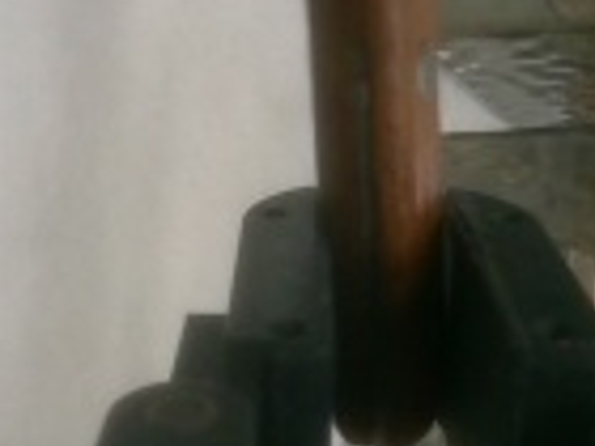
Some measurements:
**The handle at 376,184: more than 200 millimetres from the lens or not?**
no

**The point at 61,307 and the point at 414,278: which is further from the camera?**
the point at 61,307

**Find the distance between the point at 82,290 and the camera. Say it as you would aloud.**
one hundred fifty-three millimetres

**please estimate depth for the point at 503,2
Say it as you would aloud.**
two hundred seventy millimetres

